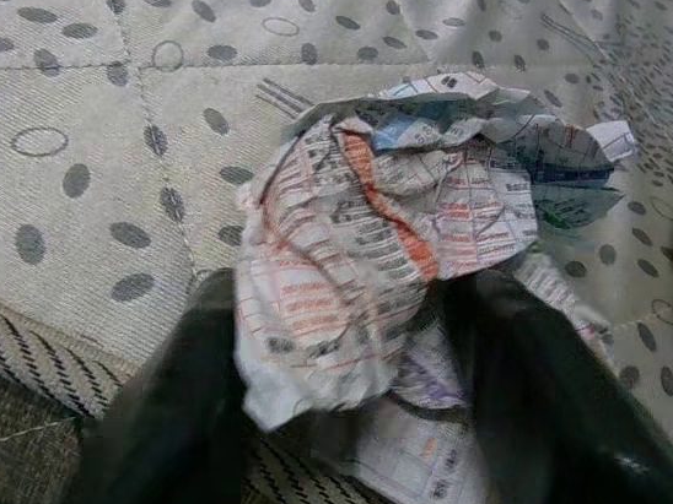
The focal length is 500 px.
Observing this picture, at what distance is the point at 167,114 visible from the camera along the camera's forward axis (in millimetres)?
114

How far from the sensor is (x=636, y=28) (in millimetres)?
216

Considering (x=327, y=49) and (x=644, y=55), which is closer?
(x=327, y=49)

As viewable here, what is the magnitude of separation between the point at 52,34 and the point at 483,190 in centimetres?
10.5

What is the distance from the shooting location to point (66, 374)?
0.267 ft

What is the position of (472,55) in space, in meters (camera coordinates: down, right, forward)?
(-0.064, 0.044, 0.165)

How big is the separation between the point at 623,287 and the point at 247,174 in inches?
4.04

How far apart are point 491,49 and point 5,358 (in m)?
0.165

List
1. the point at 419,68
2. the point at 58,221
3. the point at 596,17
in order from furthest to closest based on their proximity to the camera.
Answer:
the point at 596,17 > the point at 419,68 > the point at 58,221

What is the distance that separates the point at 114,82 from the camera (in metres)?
0.114

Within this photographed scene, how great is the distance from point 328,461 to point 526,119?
8.3 centimetres

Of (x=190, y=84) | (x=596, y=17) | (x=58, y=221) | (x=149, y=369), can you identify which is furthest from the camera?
(x=596, y=17)

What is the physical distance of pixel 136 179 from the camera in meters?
0.104

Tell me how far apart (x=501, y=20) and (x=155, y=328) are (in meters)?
0.164

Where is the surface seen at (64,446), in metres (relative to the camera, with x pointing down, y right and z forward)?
(0.032, -0.045, 0.080)

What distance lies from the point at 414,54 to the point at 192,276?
101 millimetres

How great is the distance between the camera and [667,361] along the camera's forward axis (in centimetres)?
12.9

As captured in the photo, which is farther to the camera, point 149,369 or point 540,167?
point 540,167

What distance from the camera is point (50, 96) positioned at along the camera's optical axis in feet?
0.351

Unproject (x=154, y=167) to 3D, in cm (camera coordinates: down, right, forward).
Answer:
(-1.8, -3.9, 10.6)

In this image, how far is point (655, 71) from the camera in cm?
20.5

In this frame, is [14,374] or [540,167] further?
[540,167]

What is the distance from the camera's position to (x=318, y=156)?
0.319ft
